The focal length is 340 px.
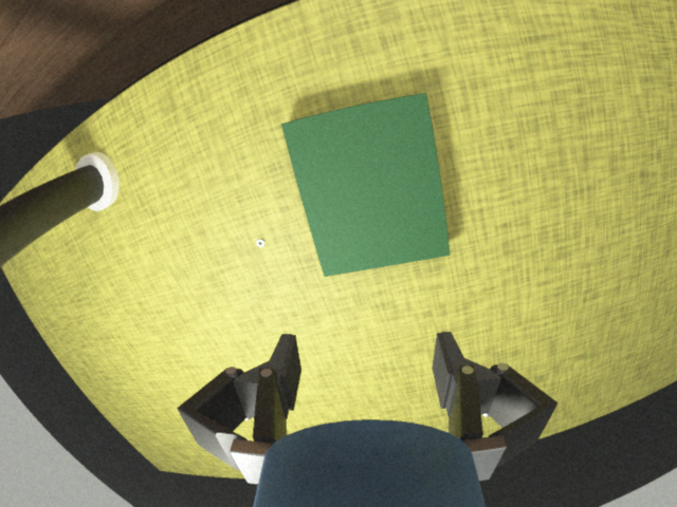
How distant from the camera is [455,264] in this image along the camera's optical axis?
0.444 metres

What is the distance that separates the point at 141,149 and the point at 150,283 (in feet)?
0.730

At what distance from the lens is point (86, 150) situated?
42.3 cm

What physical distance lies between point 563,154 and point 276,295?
1.460 ft

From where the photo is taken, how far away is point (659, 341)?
47.1 centimetres

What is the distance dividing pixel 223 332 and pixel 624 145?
0.682 metres

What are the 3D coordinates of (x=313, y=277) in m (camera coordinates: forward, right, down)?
(0.475, -0.035, 0.033)

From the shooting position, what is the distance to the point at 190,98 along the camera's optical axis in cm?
38.1

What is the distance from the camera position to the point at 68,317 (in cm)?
59.4

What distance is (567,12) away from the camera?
0.907 ft

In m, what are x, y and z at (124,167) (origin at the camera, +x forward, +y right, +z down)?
(0.430, -0.321, -0.126)

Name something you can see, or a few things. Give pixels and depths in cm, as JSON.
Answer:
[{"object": "box", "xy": [370, 184], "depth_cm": 37.3}]

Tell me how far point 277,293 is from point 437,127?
0.316m

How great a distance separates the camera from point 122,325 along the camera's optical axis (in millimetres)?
573

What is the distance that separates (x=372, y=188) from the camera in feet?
1.230

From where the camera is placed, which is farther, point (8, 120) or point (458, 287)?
point (8, 120)

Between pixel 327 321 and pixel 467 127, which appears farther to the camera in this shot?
pixel 327 321

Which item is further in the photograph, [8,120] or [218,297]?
[8,120]
